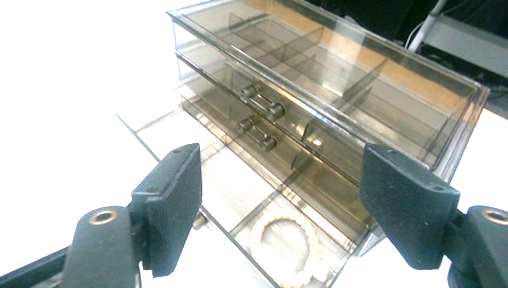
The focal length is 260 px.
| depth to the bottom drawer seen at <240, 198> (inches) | 9 |
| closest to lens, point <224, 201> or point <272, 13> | point <224, 201> |
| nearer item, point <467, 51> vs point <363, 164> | point <363, 164> |
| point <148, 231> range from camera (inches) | 3 |
